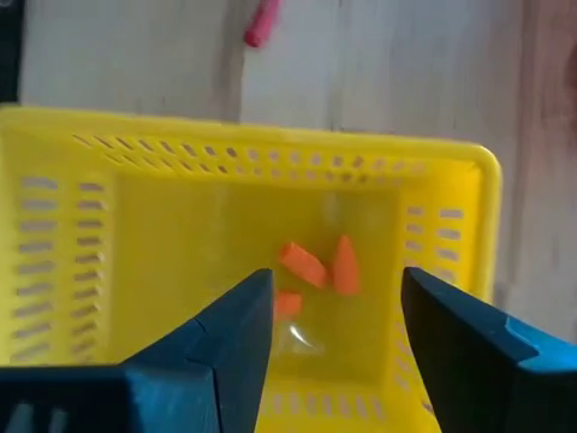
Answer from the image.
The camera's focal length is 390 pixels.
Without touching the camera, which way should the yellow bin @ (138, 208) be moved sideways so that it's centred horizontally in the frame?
right

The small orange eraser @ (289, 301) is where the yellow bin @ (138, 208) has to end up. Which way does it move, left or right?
right

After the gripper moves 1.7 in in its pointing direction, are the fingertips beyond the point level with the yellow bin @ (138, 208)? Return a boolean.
false

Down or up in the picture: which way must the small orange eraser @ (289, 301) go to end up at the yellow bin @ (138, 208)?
up

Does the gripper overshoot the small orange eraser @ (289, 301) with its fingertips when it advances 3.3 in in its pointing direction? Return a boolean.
true

